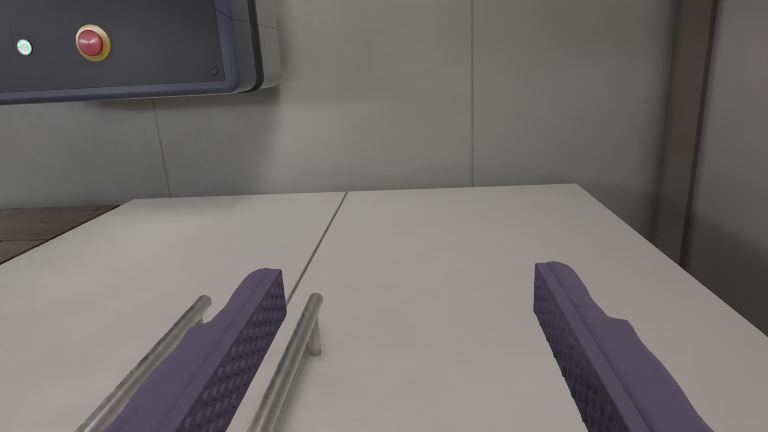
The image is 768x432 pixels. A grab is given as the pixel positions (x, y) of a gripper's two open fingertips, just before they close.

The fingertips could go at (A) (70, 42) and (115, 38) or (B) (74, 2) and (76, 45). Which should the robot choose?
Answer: A

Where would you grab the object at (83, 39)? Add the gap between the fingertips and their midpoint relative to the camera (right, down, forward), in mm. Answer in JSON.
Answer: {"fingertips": [[90, 20], [96, 64]], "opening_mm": 55, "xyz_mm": [-390, -232, 683]}

